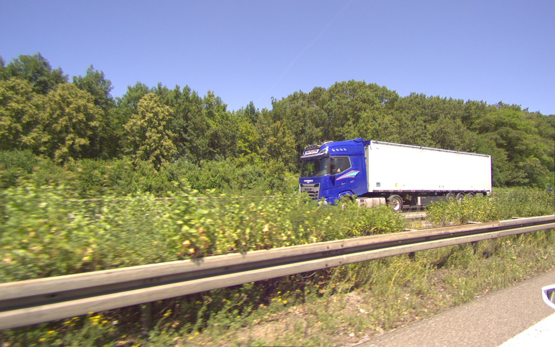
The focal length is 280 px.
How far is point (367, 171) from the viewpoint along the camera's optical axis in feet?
51.7

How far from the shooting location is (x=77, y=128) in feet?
102

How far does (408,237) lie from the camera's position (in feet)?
14.0

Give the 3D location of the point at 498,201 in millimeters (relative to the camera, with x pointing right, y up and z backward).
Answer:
(5880, -683, -7638)

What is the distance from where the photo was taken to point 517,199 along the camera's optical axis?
7521mm

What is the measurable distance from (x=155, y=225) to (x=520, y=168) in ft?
263

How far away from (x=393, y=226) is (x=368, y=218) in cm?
43

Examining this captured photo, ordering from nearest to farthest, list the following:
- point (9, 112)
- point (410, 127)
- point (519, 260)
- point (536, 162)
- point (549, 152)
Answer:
point (519, 260)
point (9, 112)
point (410, 127)
point (536, 162)
point (549, 152)

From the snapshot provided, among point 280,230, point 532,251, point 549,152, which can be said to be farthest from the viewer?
point 549,152

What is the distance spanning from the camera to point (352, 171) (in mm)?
15094

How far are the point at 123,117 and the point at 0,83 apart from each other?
13182mm

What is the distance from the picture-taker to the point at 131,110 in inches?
1701

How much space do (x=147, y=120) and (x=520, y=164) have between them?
3041 inches

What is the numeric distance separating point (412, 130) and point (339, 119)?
13462 mm

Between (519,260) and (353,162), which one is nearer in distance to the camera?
(519,260)

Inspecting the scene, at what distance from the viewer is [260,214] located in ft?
9.95

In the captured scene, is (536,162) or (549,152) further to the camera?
(549,152)

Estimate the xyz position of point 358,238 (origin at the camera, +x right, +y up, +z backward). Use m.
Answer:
(0.99, -0.76, -3.60)

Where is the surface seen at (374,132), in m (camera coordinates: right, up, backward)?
(14.68, 6.42, -44.17)

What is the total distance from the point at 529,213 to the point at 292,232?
7.63 m

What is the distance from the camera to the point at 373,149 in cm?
1598

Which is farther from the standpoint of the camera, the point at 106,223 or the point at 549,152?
the point at 549,152

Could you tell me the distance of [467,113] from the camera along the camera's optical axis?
66.0 m
